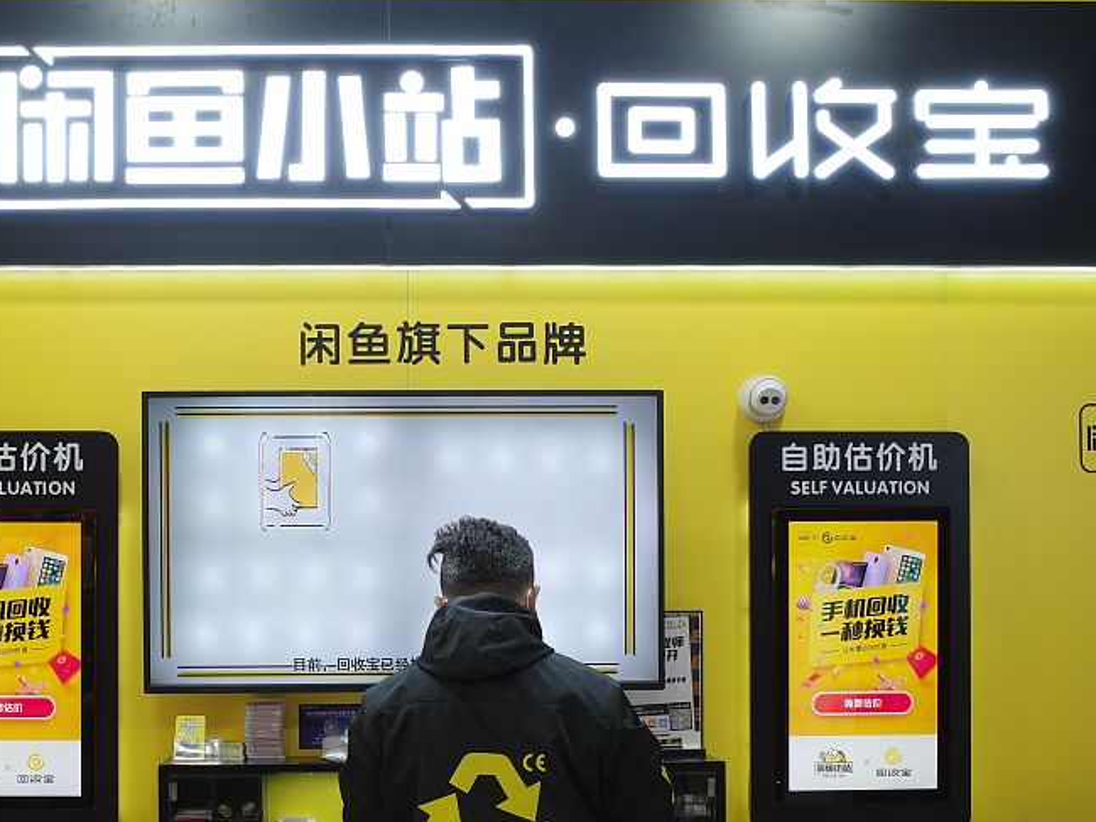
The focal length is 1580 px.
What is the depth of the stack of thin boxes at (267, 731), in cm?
344.6
